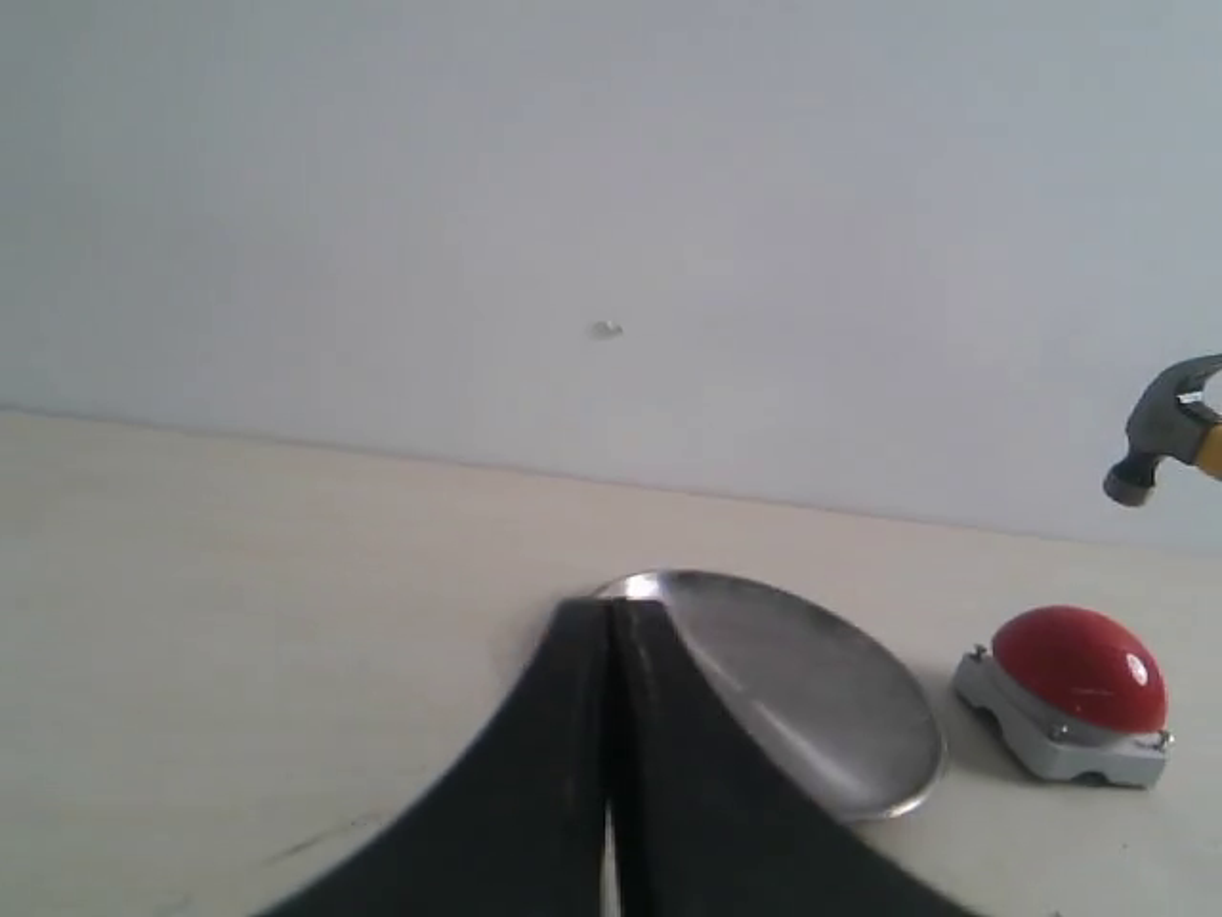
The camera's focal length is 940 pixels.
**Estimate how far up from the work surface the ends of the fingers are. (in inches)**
The tips are 8.8 inches up.

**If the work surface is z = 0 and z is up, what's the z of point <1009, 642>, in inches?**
It's 1.7 inches up.

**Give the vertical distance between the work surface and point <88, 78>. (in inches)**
Its height is 8.6 inches.

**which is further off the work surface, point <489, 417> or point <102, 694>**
Point <489, 417> is higher.

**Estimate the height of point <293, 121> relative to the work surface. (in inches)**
Its height is 8.6 inches.

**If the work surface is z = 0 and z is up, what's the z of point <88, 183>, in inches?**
Its height is 6.2 inches.

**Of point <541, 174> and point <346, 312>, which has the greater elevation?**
Point <541, 174> is higher.

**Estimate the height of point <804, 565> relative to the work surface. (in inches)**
Its height is 0.0 inches.

